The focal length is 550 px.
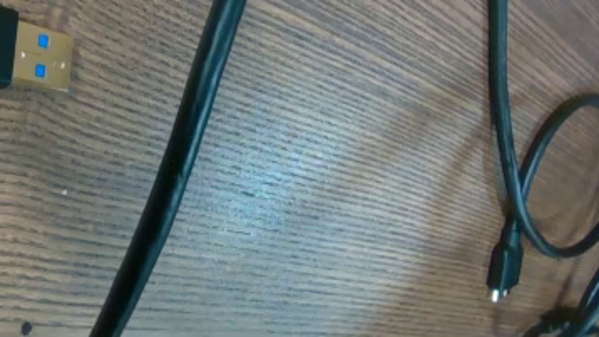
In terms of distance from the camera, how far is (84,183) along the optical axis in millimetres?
125

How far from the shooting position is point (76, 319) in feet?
0.428

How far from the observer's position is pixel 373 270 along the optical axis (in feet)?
0.684

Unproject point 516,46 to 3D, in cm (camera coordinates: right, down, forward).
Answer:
(8.2, -4.6, 23.0)

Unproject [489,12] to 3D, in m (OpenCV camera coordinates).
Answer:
(0.066, -0.055, 0.212)

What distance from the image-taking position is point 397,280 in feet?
0.722

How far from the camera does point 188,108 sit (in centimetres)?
9.5

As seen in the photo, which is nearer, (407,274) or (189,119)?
(189,119)

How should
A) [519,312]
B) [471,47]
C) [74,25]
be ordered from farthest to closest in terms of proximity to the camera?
[519,312] > [471,47] > [74,25]

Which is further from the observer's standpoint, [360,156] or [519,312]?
[519,312]

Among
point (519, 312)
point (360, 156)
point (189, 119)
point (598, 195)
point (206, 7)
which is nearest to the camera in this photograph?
point (189, 119)

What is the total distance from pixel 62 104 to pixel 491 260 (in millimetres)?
211

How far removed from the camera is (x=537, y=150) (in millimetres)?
257

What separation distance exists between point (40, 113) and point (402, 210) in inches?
5.42

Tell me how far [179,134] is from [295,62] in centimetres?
7.1

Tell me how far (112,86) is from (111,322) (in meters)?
0.057

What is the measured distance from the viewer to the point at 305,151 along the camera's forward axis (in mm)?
170

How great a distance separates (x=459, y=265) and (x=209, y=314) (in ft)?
0.424

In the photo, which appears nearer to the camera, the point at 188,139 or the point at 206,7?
the point at 188,139

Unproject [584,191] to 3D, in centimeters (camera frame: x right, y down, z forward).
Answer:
(14.6, 1.3, 30.8)

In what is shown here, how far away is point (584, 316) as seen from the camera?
33.6cm

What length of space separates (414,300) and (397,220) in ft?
0.143

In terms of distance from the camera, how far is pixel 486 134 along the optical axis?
0.233 metres
